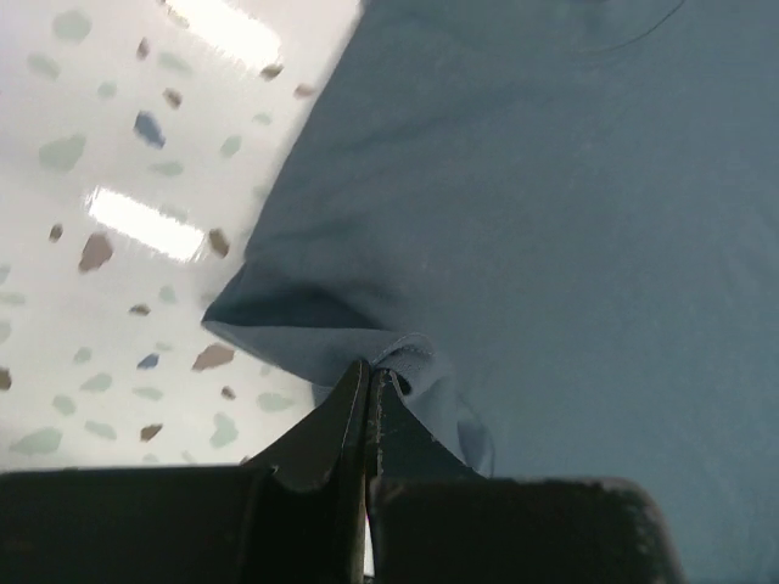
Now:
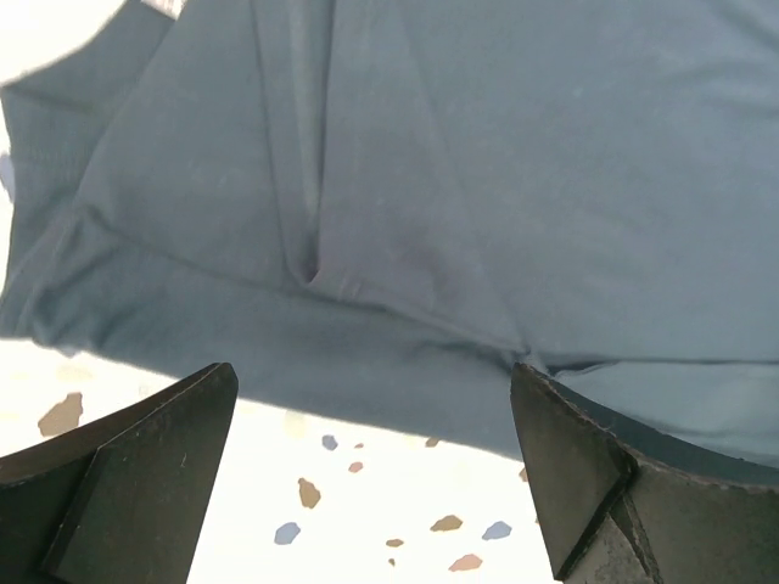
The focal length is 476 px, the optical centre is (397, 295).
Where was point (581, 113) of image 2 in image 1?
out of view
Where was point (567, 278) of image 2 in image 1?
[720, 258]
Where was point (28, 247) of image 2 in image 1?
[354, 51]
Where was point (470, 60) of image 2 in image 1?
[739, 49]
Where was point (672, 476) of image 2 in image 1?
on the gripper
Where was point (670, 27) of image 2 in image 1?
out of view
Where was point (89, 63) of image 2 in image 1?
out of view
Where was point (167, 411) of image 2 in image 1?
on the gripper
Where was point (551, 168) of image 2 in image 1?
[750, 164]
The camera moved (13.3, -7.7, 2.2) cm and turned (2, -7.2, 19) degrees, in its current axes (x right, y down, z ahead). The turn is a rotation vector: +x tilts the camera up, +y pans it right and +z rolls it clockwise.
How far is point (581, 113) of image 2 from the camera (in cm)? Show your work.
In image 1: out of view, so can't triangulate
Depth ≈ 23.8 cm
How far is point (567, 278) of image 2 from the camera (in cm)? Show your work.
In image 1: (720, 258)
Lens distortion: small
Without the rotation = (720, 258) rotated by (-2, 7.2, -19) degrees = (781, 149)
Disparity in x = 781 - 567 = 214 px
Pixels from centre = 781 - 397 = 384 px
Depth = (focal length · move right - pixels from centre · move ahead) / disparity = (476 · 13.3 - 384 · 2.2) / 214 = (6330.8 - 844.8) / 214 = 5486 / 214 = 25.6 cm
